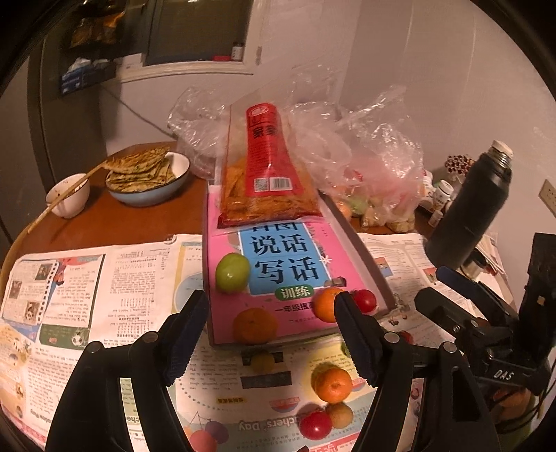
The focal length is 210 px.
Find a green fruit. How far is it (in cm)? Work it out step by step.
Pixel: (234, 269)
Endpoints: (228, 293), (236, 253)
Size in pixels = √((236 − 228)² + (293 − 253)²) = 41 px
True size ≈ 4.6 cm
Distance from the camera = focal length × true size / size in pixels = 210 × 4.6 / 41 = 23.6 cm
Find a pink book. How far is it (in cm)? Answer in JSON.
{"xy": [296, 259], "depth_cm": 30.0}
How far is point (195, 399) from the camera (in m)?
0.154
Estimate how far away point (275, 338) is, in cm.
21.1
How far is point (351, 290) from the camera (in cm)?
27.4
